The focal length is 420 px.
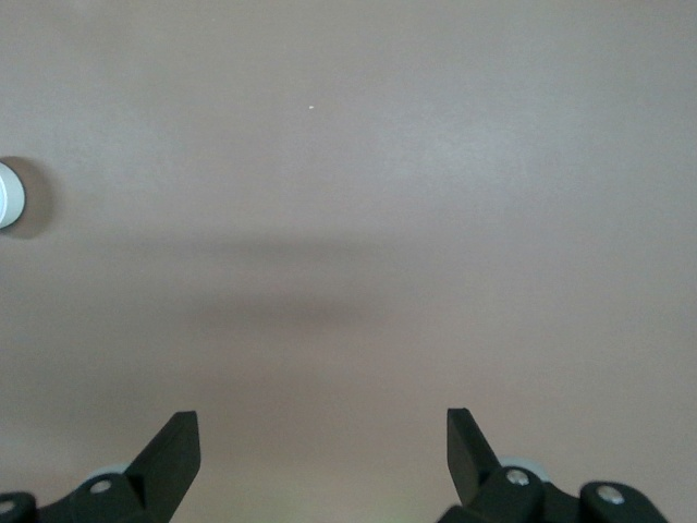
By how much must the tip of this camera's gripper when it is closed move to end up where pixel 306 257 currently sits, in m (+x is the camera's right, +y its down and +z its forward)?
(-0.053, -0.068, 0.443)

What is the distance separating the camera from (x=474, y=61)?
1.788 ft

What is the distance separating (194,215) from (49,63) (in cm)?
29.2

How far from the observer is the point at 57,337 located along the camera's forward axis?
664 mm

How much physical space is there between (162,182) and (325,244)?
0.25 m

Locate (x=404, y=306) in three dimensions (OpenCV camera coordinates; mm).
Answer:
(77, 63, 608)

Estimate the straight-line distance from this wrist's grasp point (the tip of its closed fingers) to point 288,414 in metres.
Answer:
0.53

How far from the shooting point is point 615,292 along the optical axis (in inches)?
22.80

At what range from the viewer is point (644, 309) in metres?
0.58

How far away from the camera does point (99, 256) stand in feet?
2.08

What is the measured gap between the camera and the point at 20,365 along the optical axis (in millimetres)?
678

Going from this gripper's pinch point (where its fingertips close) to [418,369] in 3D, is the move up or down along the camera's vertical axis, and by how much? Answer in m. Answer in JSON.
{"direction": "down", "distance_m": 0.098}

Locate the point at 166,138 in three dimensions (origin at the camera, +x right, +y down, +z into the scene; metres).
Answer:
(-0.263, -0.177, 0.596)

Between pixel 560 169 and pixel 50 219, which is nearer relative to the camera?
pixel 560 169

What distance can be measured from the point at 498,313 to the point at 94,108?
2.122ft

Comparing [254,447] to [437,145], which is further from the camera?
[254,447]

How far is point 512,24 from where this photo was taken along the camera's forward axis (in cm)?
53.3

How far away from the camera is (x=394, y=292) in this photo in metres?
0.60

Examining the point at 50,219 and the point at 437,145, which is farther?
the point at 50,219

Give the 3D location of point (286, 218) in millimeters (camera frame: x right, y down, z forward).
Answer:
(-91, -64, 600)

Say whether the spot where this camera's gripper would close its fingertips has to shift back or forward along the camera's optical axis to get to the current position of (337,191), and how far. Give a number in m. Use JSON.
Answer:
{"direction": "forward", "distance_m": 0.423}

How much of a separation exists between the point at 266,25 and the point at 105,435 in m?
0.68

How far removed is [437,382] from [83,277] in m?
0.56

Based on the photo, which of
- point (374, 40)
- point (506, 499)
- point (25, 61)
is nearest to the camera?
point (506, 499)

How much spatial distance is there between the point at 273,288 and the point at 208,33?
1.186ft

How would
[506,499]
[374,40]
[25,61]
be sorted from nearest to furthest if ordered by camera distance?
[506,499], [374,40], [25,61]

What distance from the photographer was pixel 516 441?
62.9cm
